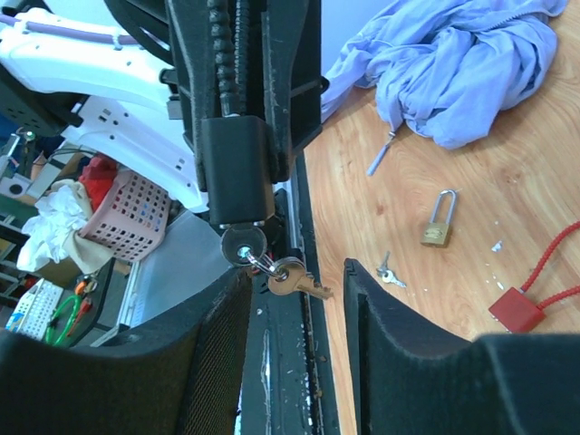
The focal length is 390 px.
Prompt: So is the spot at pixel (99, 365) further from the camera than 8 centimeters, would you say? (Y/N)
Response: N

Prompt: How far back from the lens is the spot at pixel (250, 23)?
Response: 15 centimeters

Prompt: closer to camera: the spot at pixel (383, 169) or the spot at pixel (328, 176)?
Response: The spot at pixel (383, 169)

